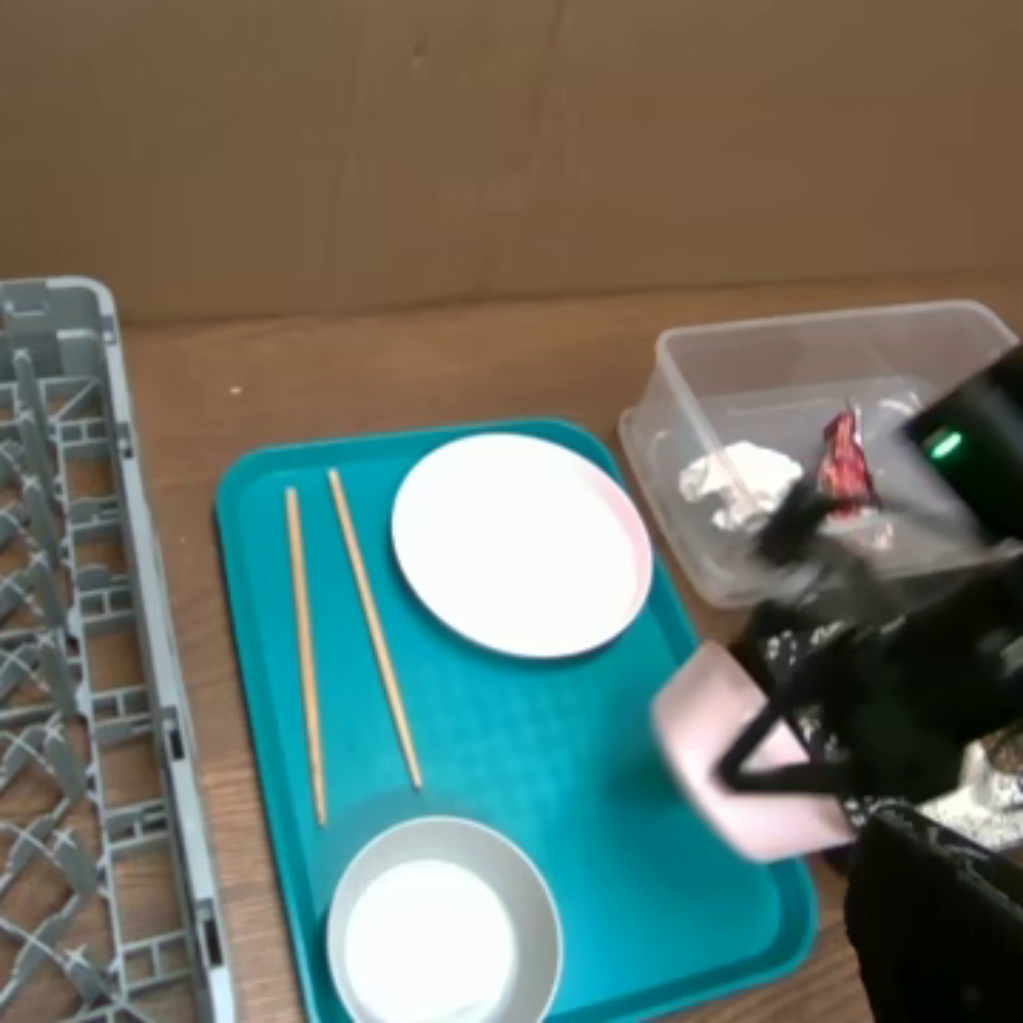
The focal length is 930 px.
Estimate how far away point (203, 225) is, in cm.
68.5
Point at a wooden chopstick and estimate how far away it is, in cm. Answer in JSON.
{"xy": [387, 669], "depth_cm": 59.4}
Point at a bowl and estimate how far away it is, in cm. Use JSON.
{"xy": [444, 922], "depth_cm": 50.5}
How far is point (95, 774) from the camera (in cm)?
51.8
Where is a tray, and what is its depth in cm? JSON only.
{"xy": [683, 919], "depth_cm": 53.1}
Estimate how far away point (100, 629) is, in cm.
57.4
